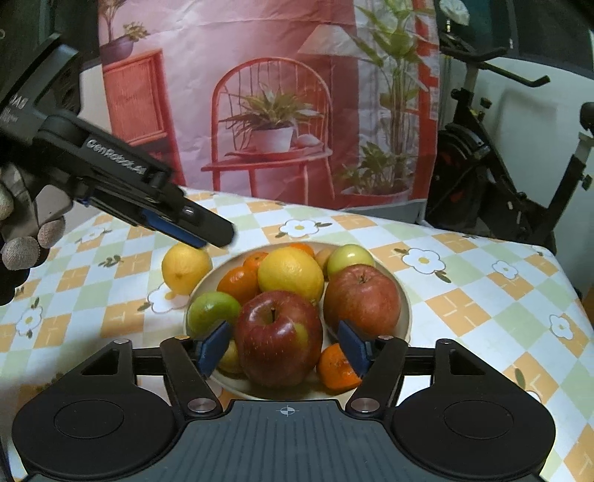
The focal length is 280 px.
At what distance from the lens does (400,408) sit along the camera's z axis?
0.173 feet

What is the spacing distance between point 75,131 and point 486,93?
157.7 cm

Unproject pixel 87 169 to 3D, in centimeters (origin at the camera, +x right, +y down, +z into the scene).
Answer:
(-10.1, -4.6, 11.1)

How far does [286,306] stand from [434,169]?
1.284 meters

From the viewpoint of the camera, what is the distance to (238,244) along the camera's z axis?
0.373 m

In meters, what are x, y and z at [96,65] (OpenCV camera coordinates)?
(-0.796, -0.823, 0.748)

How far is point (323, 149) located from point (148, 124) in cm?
60.5

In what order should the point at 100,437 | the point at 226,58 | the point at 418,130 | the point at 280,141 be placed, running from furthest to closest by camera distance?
the point at 418,130, the point at 280,141, the point at 226,58, the point at 100,437

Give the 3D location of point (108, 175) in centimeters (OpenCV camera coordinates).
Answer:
(-8.5, -4.1, 11.1)

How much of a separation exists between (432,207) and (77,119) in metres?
1.408

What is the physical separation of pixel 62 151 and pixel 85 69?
125.5 cm

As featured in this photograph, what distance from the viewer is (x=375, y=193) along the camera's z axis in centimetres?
108.1

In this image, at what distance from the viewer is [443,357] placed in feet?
0.239

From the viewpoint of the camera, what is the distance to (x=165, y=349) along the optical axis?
8.4 centimetres

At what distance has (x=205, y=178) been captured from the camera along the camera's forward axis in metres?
0.884

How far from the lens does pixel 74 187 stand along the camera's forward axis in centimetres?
13.1

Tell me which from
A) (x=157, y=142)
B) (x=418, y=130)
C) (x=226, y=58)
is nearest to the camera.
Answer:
(x=226, y=58)

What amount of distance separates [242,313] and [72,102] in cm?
21.1

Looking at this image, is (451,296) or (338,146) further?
(338,146)

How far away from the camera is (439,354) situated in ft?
0.247

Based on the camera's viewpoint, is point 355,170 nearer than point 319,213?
No

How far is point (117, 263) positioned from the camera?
35.6 cm
